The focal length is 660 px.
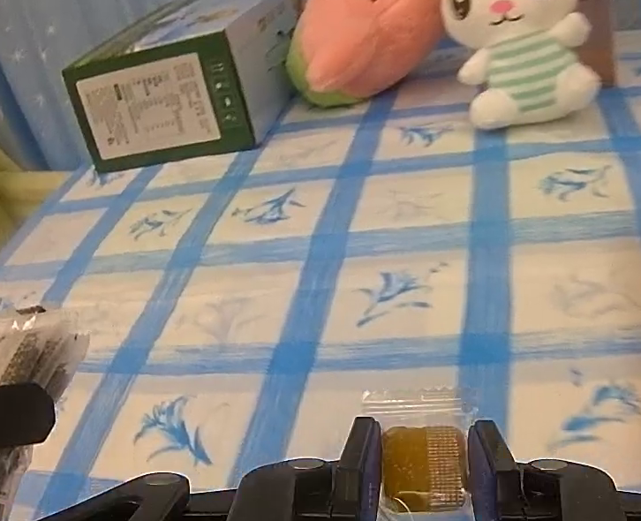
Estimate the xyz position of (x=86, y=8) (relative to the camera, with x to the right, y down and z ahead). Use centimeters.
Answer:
(-47.1, -48.6, 117.1)

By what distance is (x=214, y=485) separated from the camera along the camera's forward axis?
337 mm

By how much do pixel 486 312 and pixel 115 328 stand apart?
10.58 inches

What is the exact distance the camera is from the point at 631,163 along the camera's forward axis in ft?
1.549

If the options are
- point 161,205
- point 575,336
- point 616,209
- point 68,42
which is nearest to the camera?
point 575,336

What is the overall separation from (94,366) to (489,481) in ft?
1.298

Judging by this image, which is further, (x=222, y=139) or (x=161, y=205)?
(x=222, y=139)

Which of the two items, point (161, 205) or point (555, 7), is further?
point (161, 205)

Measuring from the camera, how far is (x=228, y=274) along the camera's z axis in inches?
19.43

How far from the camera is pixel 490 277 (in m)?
0.414

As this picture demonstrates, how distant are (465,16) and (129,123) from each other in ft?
1.192

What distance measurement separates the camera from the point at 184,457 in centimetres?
35.8

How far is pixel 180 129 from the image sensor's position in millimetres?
670

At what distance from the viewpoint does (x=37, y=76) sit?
1333 mm

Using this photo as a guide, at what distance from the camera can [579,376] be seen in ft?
1.078

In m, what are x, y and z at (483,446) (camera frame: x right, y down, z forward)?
(0.029, 0.034, 0.114)

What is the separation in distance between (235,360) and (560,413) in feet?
0.664

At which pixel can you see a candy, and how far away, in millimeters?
(424,464), 133 millimeters
